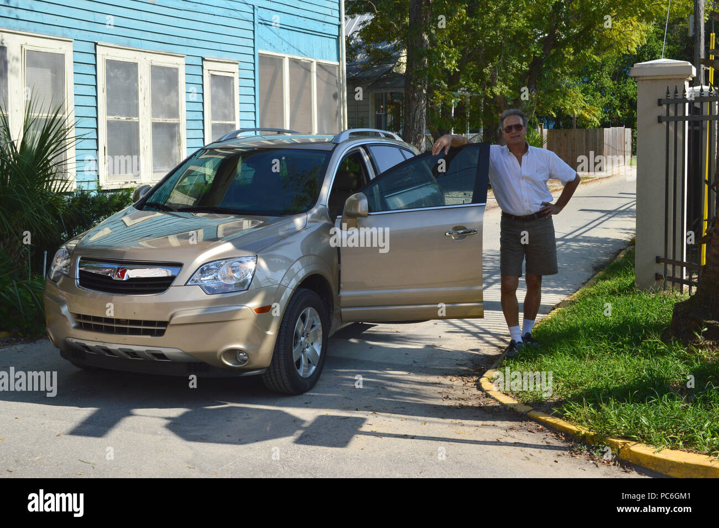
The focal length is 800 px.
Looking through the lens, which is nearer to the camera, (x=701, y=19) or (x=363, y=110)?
(x=701, y=19)

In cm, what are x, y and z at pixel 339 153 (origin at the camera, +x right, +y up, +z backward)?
(-17, 95, -686)

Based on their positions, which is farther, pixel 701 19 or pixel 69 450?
pixel 701 19

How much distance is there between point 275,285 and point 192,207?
1479 millimetres

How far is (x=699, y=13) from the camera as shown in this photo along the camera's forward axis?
56.5 feet

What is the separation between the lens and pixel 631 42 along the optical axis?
29078 millimetres

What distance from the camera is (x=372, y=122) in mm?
31594

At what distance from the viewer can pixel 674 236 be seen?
839 centimetres

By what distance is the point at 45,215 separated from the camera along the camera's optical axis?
8.20 metres

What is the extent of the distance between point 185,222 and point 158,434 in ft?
5.66

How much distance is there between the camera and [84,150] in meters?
11.7

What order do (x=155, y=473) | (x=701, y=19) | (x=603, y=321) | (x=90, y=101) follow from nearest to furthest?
1. (x=155, y=473)
2. (x=603, y=321)
3. (x=90, y=101)
4. (x=701, y=19)

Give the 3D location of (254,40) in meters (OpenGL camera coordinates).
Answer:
(-2.00, 4.24, -15.29)

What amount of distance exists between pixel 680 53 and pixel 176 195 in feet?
165

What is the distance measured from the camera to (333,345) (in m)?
7.54

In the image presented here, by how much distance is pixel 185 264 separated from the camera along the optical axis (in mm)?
5324

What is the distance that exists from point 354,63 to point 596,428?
28587 millimetres

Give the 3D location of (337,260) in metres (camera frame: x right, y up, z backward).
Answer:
(-0.18, 0.03, -6.39)

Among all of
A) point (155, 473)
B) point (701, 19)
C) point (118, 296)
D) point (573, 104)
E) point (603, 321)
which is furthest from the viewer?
point (573, 104)

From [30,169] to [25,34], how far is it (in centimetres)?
337

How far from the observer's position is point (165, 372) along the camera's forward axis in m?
5.42

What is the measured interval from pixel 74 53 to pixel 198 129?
302 cm
